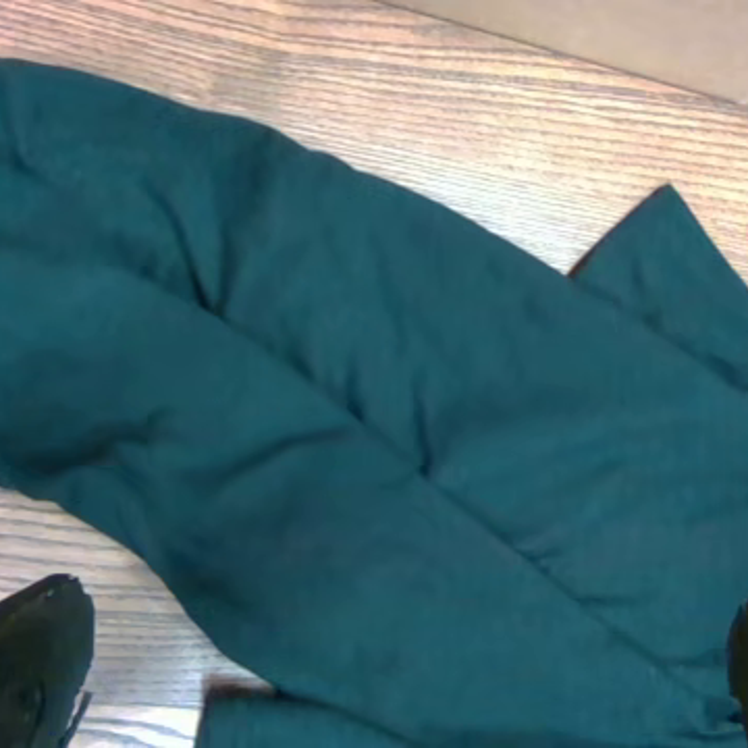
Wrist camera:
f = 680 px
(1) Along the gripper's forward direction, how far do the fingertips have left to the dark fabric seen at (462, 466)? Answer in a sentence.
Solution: In the gripper's forward direction, the gap from the tips to the dark fabric measures 8.9 in.
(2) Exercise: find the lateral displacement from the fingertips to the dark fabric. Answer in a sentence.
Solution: Taken left-right from the claw, the dark fabric is located 1.0 in to the right.
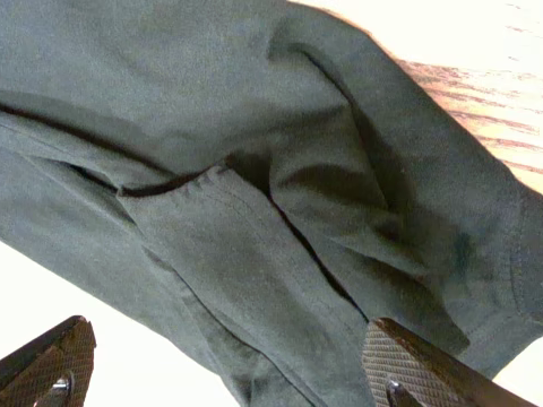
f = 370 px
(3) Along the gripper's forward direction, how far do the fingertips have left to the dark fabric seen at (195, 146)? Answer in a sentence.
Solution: In the gripper's forward direction, the gap from the tips to the dark fabric measures 5.0 in.
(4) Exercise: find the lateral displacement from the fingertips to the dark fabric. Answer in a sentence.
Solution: Taken left-right from the claw, the dark fabric is located 0.8 in to the left.
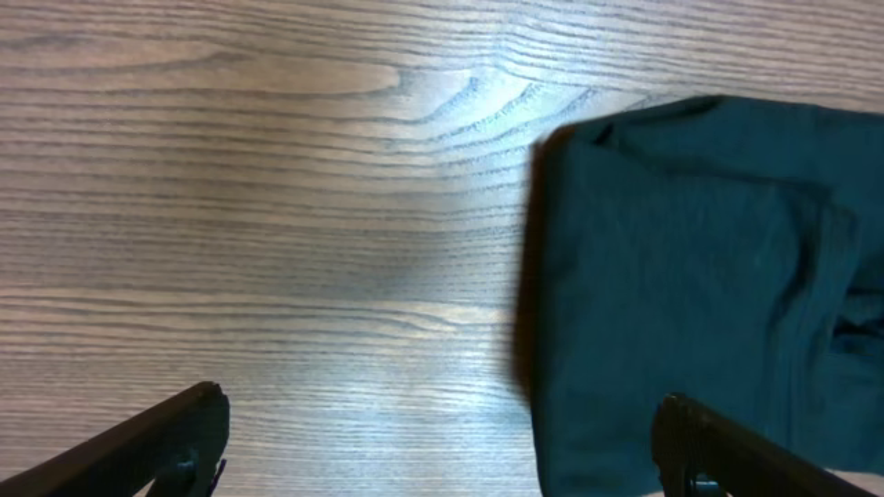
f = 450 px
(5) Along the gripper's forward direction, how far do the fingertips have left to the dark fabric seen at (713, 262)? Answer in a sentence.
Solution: In the gripper's forward direction, the gap from the tips to the dark fabric measures 5.4 in.
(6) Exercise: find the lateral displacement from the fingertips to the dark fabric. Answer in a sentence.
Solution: Taken left-right from the claw, the dark fabric is located 5.6 in to the right.
